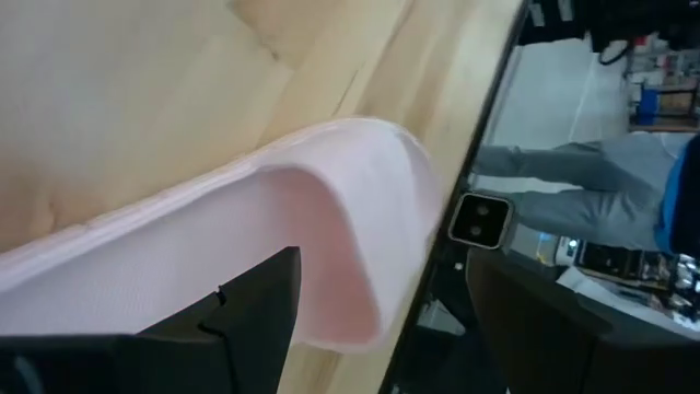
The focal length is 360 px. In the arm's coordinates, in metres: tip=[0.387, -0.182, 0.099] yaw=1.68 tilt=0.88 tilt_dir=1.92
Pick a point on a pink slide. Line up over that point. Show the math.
Pink slide: pixel (331, 193)
Going straight down, the gripper lands at: (265, 231)
Gap right in the picture: about 0.010 m
Gap up in the picture: about 0.017 m
Picture right, in the arm's axes = (cos(yaw), sin(yaw)) = (cos(1.68), sin(1.68)) = (-0.109, 0.994)
Picture up, in the arm's axes = (-sin(yaw), cos(yaw)) = (-0.994, -0.109)
Move = gap right * picture right + gap up * picture up = 0.010 * (-0.109, 0.994) + 0.017 * (-0.994, -0.109) = (-0.018, 0.008) m
Goal = tip + move = (0.387, -0.182) + (-0.018, 0.008) = (0.369, -0.174) m
Distance to move = sqrt((-0.018)^2 + 0.008^2) = 0.01970 m
Lined up before moving (within 0.02 m)? 0.01970 < 0.02, so yes
